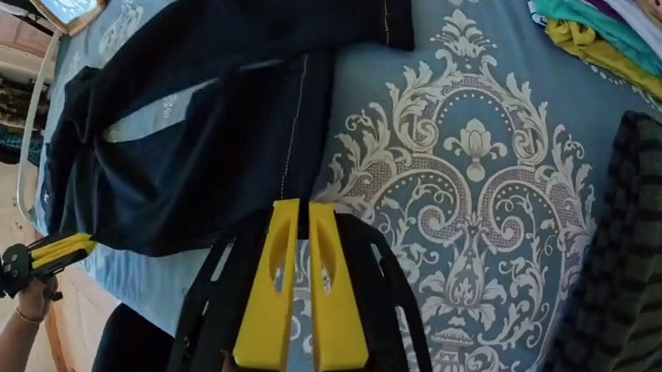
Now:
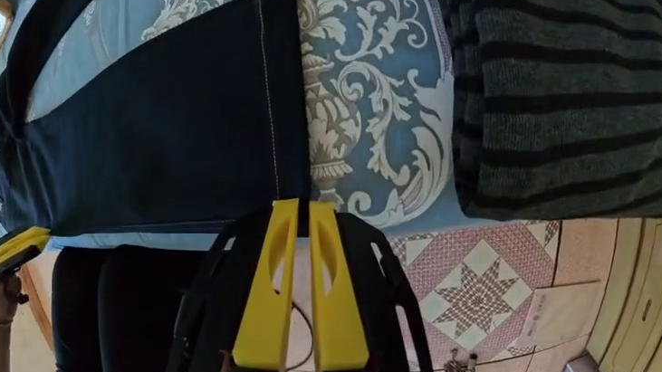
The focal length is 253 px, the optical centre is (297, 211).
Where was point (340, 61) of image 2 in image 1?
[478, 341]
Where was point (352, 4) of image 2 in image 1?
[509, 297]
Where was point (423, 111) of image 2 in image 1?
out of view
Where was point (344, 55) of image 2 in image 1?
[483, 338]
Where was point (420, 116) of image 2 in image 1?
out of view
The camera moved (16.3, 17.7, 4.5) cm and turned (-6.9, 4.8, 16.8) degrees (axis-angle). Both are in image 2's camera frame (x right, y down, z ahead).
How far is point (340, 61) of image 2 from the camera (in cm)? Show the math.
Same point in image 1: (478, 341)
Lens distortion: too large to triangulate
Depth ≈ 18.8 cm
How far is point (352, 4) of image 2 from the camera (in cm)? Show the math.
Same point in image 1: (509, 297)
Lens distortion: too large to triangulate
Depth ≈ 17.3 cm
